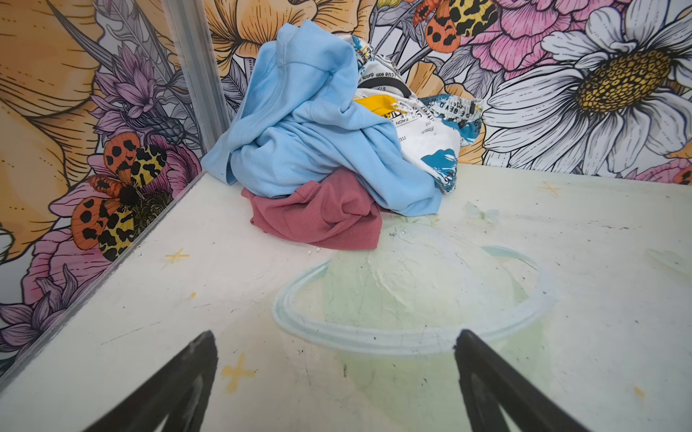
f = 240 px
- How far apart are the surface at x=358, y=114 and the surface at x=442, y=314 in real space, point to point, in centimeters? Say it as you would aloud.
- nineteen centimetres
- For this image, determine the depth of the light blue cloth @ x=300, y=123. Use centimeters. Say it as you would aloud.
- twenty-six centimetres
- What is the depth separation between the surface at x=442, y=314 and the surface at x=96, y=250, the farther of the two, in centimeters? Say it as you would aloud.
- six centimetres
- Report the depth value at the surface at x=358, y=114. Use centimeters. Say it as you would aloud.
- twenty-four centimetres
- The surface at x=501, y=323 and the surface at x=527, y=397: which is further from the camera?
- the surface at x=501, y=323
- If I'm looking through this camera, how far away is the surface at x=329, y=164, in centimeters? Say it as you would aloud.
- twenty-six centimetres
